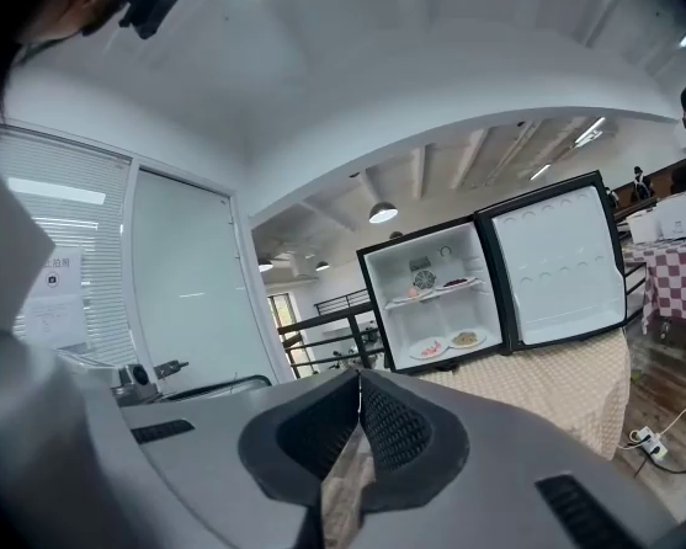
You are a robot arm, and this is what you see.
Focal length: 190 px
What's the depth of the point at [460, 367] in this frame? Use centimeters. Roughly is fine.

53cm

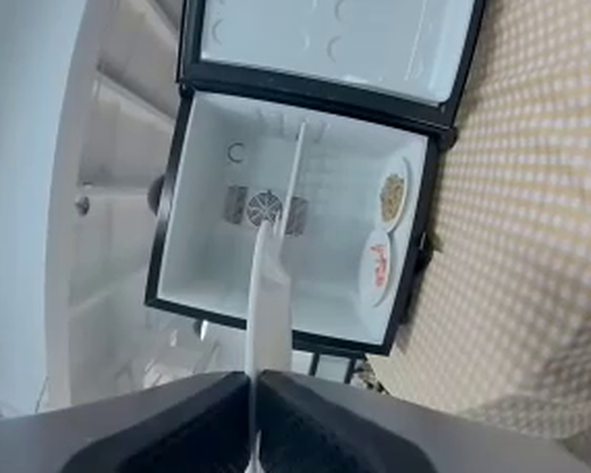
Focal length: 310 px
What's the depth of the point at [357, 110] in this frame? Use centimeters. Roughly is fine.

49cm

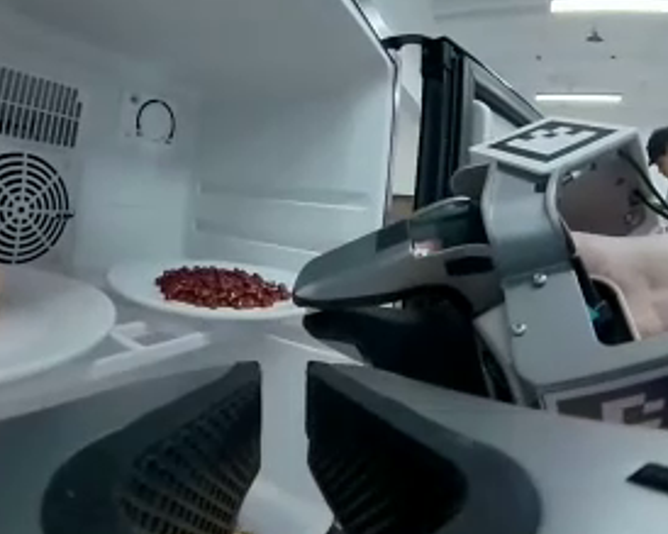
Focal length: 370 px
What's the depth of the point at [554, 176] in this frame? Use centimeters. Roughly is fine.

14cm

